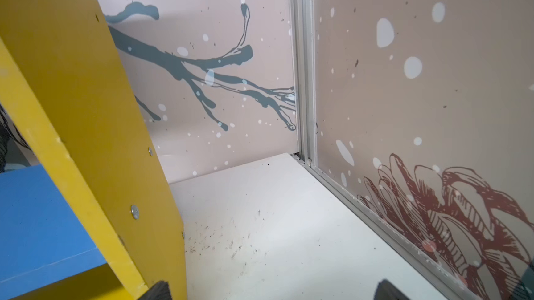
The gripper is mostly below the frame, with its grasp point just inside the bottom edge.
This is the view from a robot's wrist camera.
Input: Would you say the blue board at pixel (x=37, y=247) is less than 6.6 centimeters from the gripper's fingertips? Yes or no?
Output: no
